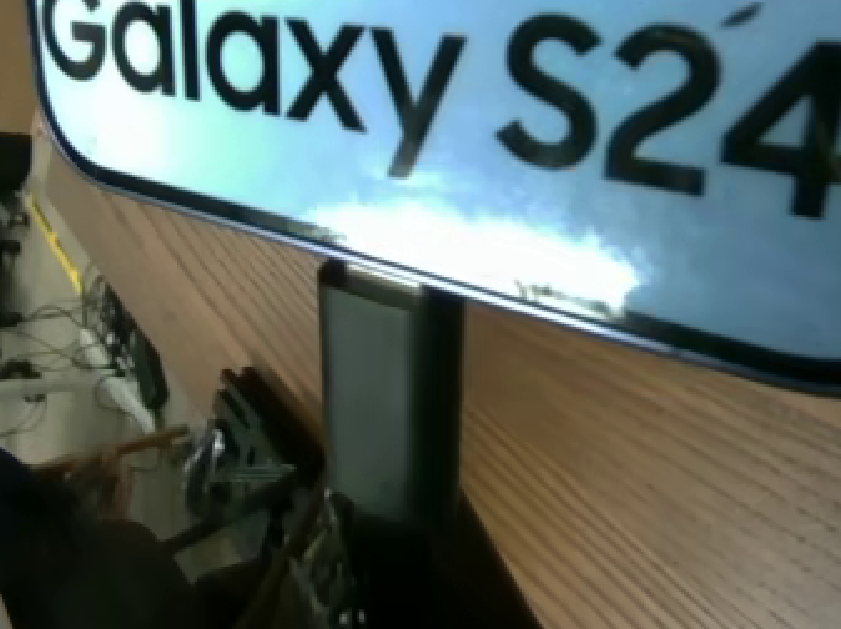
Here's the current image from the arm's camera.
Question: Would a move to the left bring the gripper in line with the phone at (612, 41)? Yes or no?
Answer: no

